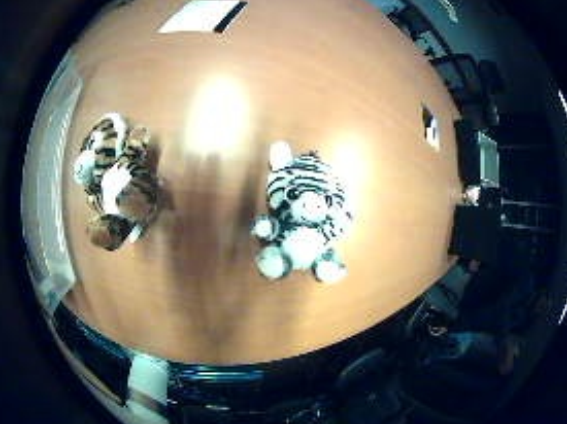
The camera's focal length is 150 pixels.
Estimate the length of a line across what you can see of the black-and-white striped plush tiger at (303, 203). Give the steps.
Real span ≈ 14.5 cm
Edges: (296, 269), (310, 152)
Apparent span = √((310 - 296)² + (269 - 152)²) = 118 px
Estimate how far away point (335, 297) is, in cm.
27.8
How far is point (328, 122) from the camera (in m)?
0.247
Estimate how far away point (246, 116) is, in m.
0.191
